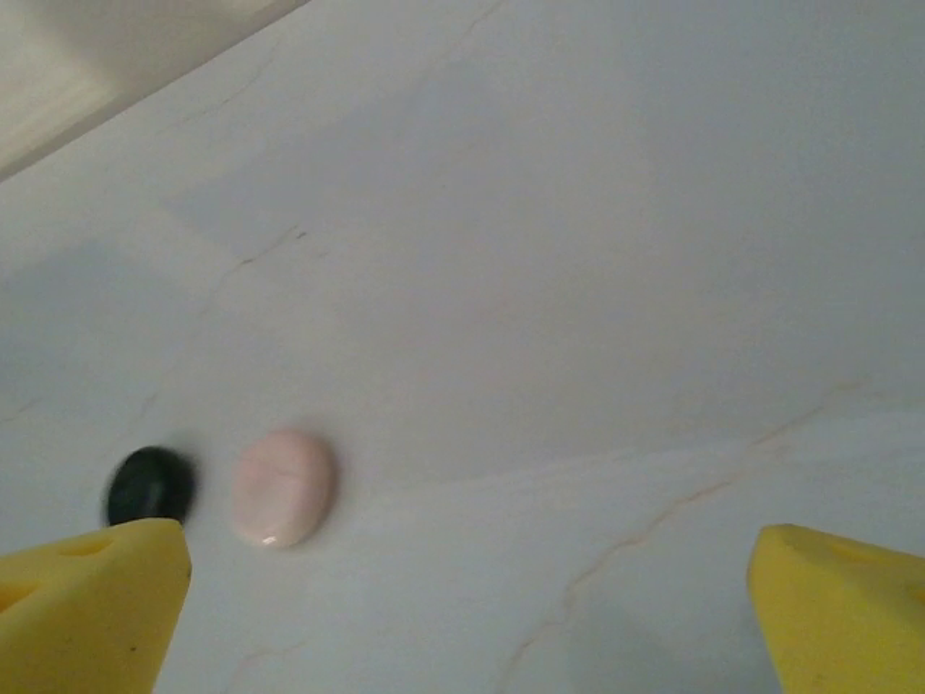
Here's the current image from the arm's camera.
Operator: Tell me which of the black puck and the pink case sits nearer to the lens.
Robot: pink case
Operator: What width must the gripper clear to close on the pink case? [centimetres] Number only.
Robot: 4.5
